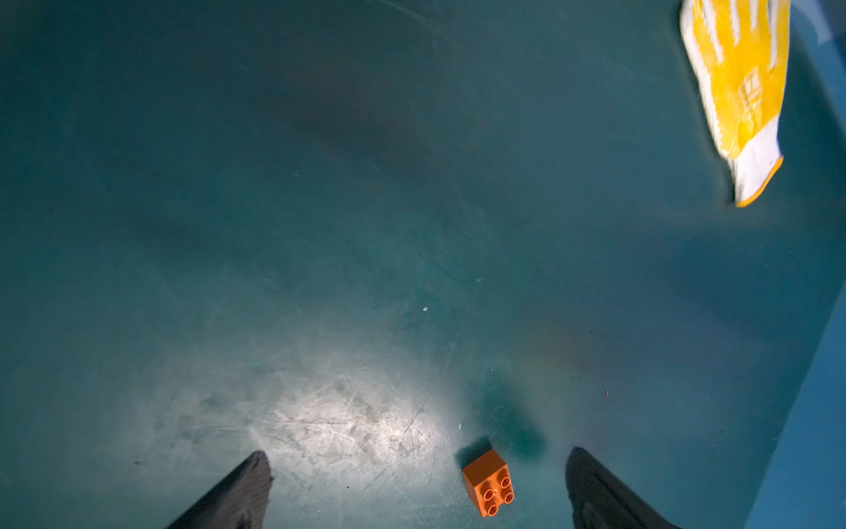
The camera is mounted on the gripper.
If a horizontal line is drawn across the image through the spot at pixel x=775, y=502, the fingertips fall above it.
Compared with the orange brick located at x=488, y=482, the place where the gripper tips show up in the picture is higher.
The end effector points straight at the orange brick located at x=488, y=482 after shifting 0.05 m right and 0.15 m down.
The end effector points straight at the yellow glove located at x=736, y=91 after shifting 0.29 m right and 0.11 m up.
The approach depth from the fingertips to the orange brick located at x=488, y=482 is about 0.08 m.
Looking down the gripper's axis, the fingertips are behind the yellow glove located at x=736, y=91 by 0.25 m.
